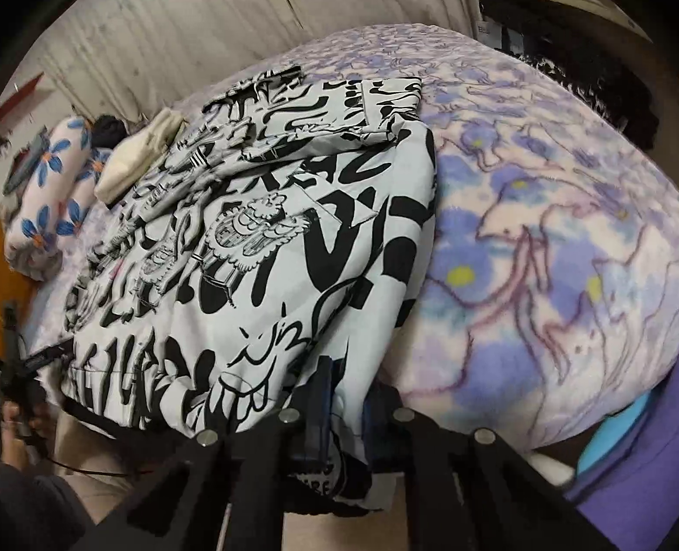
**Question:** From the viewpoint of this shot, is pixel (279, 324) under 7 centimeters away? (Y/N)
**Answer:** N

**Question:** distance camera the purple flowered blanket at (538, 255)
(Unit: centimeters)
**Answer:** I'd estimate 11.8 centimeters.

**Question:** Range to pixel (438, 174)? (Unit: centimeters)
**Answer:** 19.5 centimeters or so.

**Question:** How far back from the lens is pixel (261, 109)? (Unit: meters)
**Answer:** I'd say 0.454 meters.

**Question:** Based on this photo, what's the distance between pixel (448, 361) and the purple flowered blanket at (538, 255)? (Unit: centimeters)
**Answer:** 7.9 centimeters

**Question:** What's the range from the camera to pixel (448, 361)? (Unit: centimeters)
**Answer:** Somewhere near 11.2 centimeters.

